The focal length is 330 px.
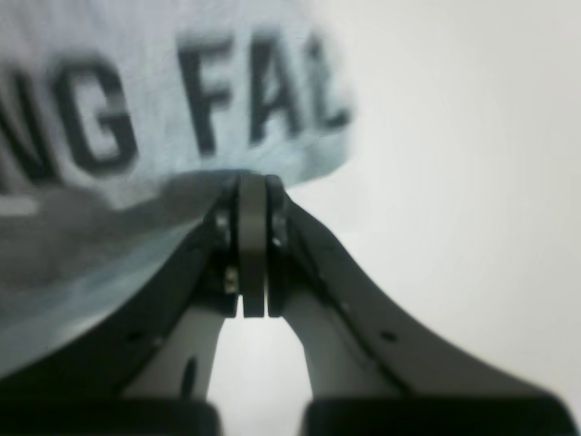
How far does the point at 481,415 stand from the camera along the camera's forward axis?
3.8 centimetres

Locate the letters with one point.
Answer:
(92, 114)

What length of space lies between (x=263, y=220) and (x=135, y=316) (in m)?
0.042

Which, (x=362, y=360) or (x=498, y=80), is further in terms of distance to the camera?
(x=498, y=80)

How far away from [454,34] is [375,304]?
0.574 feet

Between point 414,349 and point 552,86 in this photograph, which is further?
point 552,86

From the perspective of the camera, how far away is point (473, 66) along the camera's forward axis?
7.45 inches

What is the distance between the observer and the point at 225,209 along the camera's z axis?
9.8 centimetres

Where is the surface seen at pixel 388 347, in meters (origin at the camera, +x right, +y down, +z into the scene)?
(0.017, 0.022, 0.057)

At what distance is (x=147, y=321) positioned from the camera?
2.39 inches

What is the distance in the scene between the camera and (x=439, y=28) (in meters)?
0.174

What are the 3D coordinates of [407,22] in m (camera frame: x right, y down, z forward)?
(0.058, -0.097, 0.167)

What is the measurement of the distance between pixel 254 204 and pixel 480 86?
0.170m

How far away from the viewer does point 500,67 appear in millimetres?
196

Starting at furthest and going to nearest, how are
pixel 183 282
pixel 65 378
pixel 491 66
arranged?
pixel 491 66, pixel 183 282, pixel 65 378

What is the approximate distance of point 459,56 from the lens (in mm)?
184

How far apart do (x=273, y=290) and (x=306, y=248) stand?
20 millimetres

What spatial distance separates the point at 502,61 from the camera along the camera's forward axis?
195mm
